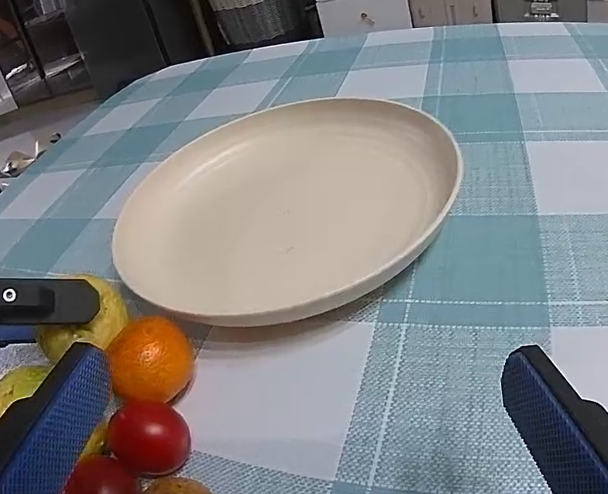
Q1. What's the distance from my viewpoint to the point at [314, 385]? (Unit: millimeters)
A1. 192 mm

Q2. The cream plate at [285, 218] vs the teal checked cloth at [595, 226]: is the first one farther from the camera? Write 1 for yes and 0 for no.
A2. 1

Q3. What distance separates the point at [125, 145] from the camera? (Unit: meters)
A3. 0.472 m

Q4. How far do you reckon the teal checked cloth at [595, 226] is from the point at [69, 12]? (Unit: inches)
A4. 107.7 in

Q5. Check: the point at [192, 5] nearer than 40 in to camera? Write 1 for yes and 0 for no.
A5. 0

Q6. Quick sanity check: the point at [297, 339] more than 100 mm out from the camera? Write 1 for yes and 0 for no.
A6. 1

